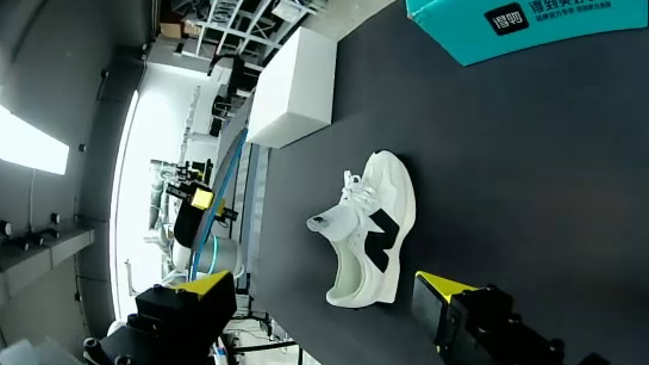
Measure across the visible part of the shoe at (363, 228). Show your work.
Real size: about 23.6 cm
Endpoints: (355, 174), (374, 303)
Size in the image = sqrt((374 - 355)^2 + (303 - 174)^2) = 130 px
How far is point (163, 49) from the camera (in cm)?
374.5
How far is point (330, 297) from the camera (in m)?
0.40
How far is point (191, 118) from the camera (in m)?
3.60
